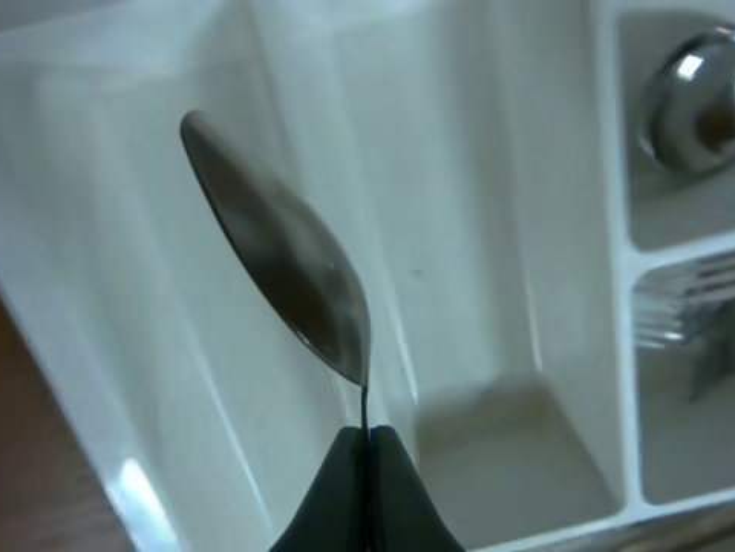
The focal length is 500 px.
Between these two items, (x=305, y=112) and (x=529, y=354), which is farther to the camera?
(x=529, y=354)

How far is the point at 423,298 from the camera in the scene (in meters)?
0.196

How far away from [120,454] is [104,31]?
0.125 m

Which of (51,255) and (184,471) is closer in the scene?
(51,255)

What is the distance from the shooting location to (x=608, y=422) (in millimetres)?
172

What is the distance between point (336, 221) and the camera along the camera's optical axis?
0.183 meters

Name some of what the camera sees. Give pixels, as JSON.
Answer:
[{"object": "slim metal utensil", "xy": [282, 253]}]

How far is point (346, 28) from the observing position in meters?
0.161

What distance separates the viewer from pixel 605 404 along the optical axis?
170 mm

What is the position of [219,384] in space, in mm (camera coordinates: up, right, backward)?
(-45, -62, -208)

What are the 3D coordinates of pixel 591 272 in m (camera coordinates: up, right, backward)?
(0.001, 0.070, -0.154)

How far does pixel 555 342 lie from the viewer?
0.189 m

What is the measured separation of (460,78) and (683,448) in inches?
6.76

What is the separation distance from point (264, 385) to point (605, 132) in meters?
0.156

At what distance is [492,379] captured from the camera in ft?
0.687

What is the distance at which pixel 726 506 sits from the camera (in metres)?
0.238

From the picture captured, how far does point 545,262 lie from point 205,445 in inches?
5.95

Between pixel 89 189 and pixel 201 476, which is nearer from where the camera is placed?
pixel 89 189
